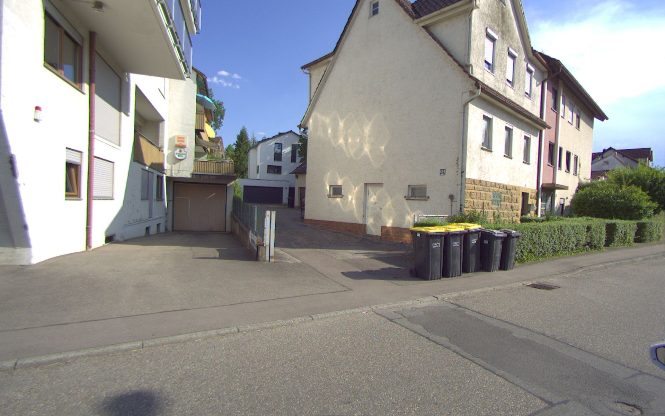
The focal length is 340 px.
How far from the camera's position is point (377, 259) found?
9.21 meters

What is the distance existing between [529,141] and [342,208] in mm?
9044

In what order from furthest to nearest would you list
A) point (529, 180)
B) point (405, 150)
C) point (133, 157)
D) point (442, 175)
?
point (529, 180), point (133, 157), point (405, 150), point (442, 175)

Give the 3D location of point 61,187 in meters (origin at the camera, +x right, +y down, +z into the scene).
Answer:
(-6.33, -0.51, 7.88)

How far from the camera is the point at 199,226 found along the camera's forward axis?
22.4m

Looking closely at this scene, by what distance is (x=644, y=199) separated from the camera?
16.5 metres

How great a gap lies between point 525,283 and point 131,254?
890 centimetres

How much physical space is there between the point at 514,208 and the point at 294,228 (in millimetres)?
9394

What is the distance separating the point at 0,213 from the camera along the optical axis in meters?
6.49

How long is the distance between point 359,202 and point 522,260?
6652 mm

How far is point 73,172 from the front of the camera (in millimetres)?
8706

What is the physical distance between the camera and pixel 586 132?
2391 cm

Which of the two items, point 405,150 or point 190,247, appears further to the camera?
point 405,150

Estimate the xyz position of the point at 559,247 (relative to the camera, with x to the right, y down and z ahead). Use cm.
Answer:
(707, 112, 1074)

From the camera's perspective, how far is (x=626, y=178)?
17.8 meters

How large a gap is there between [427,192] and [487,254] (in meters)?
4.25

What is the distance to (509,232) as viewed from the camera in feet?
26.8

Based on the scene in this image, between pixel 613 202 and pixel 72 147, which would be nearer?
pixel 72 147

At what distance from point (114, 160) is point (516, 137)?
1535cm

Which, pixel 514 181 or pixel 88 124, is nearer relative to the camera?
pixel 88 124

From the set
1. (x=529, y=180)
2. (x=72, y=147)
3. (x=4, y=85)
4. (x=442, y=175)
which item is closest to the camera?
(x=4, y=85)

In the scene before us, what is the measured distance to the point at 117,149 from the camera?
11728 mm

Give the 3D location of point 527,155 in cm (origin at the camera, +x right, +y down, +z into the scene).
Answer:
(860, -236, 1526)
